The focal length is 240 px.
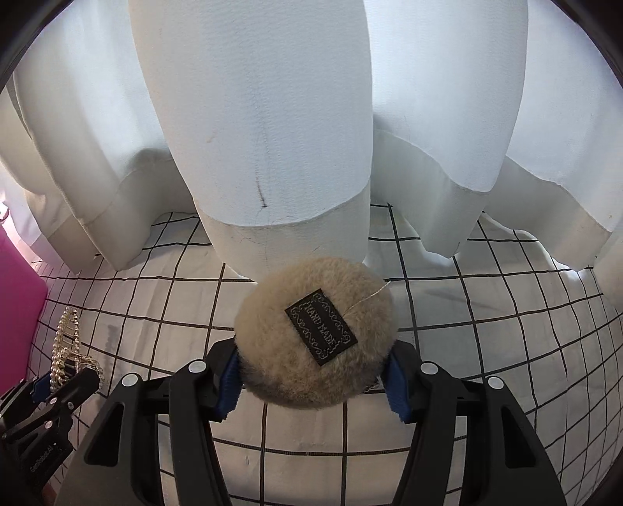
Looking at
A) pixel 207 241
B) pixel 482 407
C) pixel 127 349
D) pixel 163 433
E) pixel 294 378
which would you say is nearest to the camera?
pixel 482 407

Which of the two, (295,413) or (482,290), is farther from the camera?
(482,290)

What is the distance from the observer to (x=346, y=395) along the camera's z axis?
8.3 cm

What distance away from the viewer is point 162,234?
8.49 inches

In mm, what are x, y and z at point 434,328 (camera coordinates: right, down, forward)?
(80, 43, 138)

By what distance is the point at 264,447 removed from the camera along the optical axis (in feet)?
0.343

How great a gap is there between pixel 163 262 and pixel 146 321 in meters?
0.059

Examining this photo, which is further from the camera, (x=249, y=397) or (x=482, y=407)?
(x=249, y=397)

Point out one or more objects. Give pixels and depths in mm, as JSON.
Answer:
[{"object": "round beige fluffy puff", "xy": [271, 310], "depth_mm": 94}]

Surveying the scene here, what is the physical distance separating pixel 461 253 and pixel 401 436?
146 millimetres

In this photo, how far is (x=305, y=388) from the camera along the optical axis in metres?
0.082

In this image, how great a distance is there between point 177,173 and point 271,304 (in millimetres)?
215

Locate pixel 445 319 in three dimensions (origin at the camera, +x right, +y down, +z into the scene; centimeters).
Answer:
(8.9, 3.8, 14.1)

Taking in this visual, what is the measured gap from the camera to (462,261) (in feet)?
0.546

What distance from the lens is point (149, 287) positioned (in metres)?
0.176

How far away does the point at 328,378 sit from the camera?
8.2 centimetres

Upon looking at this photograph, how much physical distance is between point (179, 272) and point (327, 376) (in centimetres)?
16.0

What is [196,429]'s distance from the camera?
0.049 metres
